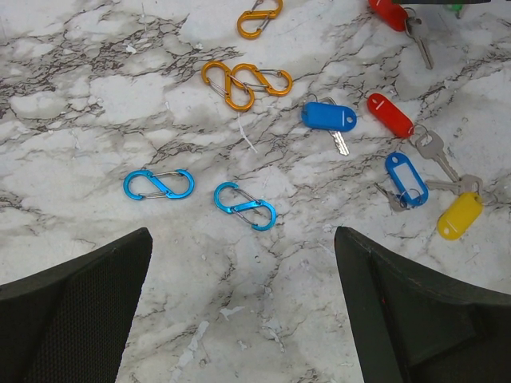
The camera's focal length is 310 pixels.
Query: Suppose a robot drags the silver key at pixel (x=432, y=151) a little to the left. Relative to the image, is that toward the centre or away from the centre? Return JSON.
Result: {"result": "toward the centre"}
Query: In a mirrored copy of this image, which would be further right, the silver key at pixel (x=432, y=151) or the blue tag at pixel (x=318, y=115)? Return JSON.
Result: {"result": "the blue tag"}
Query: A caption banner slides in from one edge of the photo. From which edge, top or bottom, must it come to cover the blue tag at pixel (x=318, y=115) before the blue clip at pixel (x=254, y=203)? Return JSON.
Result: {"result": "top"}
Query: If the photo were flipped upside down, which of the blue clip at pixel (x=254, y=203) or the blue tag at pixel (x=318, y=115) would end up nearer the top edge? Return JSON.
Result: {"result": "the blue clip"}
